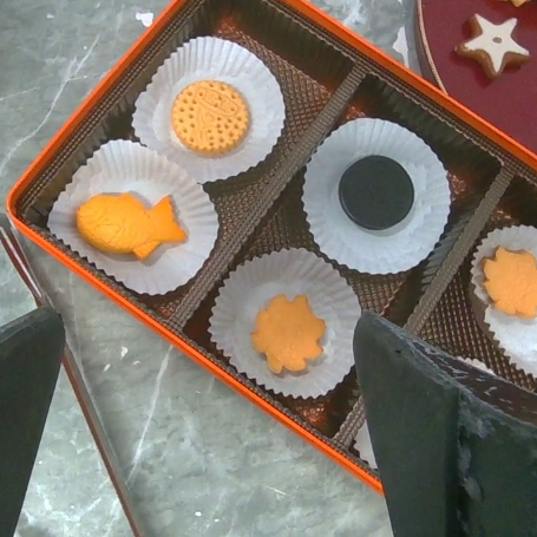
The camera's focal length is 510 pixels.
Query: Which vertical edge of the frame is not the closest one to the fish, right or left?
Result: right
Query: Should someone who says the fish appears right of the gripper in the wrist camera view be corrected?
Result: yes
